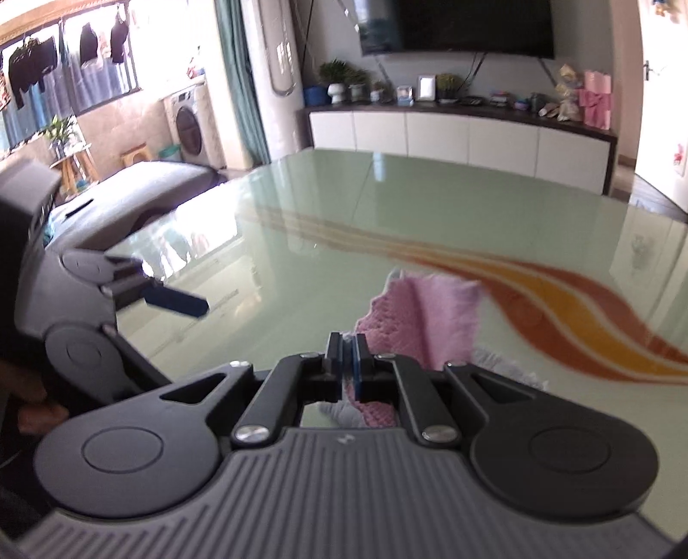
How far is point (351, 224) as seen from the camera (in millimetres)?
428

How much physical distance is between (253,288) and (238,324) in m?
0.055

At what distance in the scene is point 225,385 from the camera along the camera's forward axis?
7.4 centimetres

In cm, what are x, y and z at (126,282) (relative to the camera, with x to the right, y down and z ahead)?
(-15.6, 1.3, 18.7)

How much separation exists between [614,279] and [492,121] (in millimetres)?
1405

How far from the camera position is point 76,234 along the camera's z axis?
702 mm

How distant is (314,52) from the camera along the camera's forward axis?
204.0 centimetres

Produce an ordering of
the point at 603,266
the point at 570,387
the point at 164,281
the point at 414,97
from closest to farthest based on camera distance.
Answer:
the point at 570,387 → the point at 603,266 → the point at 164,281 → the point at 414,97

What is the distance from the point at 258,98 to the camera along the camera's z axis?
206.3 cm

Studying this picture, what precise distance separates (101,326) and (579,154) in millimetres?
1715

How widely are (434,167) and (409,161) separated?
6.4cm

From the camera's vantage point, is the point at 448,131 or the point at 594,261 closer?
the point at 594,261

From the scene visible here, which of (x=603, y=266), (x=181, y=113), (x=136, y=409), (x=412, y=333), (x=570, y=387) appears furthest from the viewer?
(x=181, y=113)

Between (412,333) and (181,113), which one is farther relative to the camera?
(181,113)

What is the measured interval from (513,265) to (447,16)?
1793 mm

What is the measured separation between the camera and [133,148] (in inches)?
100.10

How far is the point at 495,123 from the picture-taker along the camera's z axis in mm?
1369

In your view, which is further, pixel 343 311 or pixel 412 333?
pixel 343 311

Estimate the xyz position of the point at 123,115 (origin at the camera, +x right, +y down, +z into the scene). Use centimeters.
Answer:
(-232.3, -155.6, 245.0)

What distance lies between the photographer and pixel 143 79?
248.6 centimetres

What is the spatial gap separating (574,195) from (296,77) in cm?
216.9

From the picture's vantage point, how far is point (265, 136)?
7.348 ft

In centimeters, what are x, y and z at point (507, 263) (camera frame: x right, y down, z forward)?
(17.5, -0.1, 31.6)
